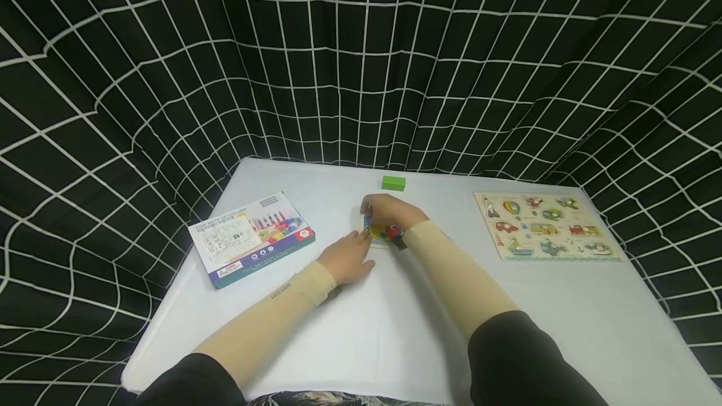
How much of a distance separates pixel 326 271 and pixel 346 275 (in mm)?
47

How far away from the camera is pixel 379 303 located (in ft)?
1.737

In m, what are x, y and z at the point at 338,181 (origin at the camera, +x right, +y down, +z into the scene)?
(-0.045, -0.066, 0.726)

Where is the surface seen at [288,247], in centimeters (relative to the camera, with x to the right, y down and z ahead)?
(-14.0, 10.5, 56.9)

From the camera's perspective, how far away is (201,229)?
57.9cm

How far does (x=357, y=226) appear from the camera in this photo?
25.46 inches

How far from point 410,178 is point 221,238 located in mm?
518

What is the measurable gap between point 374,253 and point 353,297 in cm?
11.7

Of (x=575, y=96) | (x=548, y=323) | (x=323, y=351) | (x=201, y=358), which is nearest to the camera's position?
(x=201, y=358)

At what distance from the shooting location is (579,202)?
2.406ft

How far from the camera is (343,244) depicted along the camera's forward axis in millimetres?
526

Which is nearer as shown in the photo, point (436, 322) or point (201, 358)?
point (201, 358)

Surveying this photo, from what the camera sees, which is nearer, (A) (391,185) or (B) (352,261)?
(B) (352,261)

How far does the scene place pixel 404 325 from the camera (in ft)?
1.673

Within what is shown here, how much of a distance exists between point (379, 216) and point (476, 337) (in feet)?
0.940

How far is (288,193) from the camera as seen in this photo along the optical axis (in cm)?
69.9

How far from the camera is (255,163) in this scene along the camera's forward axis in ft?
2.540

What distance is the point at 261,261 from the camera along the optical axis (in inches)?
21.57

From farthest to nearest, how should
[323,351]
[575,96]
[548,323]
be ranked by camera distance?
[575,96]
[548,323]
[323,351]

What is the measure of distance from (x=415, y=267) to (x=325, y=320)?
8.58 inches

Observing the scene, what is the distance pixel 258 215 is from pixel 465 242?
0.490 metres

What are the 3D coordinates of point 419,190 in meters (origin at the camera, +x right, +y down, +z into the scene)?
(0.178, -0.039, 0.746)
